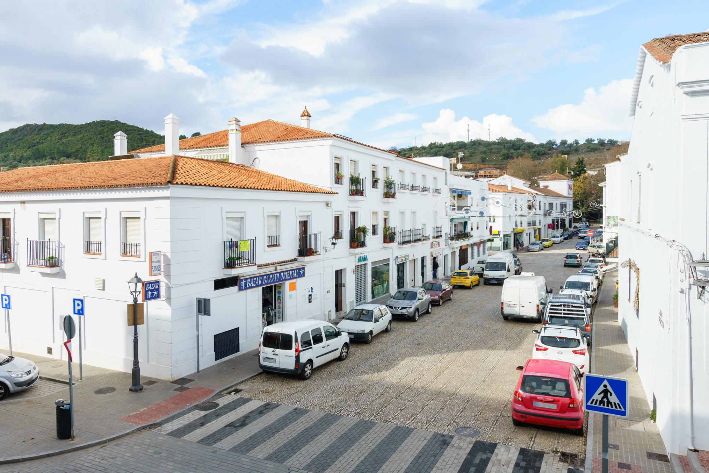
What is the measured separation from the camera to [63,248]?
55.2 ft

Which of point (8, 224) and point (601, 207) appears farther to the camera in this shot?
point (601, 207)

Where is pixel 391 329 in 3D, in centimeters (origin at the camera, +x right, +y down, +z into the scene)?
(158, 404, 2185)

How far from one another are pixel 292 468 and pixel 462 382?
6665 mm

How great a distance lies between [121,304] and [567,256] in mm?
40668

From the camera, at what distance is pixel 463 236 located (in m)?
44.3

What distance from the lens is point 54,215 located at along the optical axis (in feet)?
55.6

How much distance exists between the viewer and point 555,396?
11.0 meters

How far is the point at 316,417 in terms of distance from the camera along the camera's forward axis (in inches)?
476

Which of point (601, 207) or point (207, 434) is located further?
point (601, 207)

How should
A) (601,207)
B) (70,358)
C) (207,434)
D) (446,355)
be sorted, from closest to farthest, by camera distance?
(70,358) < (207,434) < (446,355) < (601,207)

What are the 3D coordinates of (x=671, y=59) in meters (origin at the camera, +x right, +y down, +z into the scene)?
(6.34, -3.54, 10.27)

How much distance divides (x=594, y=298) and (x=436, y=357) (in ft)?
48.6

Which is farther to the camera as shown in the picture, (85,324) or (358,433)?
(85,324)

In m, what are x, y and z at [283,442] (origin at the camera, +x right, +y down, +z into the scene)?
(-1.54, 4.45, 10.79)

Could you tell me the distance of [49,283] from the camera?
677 inches

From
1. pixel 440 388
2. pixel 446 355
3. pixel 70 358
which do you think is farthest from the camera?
pixel 446 355

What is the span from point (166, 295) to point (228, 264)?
252 centimetres

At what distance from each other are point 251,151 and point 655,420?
20.3 metres

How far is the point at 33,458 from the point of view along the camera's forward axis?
392 inches

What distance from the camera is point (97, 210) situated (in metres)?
15.9

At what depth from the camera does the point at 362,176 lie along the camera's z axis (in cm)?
2697

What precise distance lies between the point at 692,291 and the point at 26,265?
19820mm
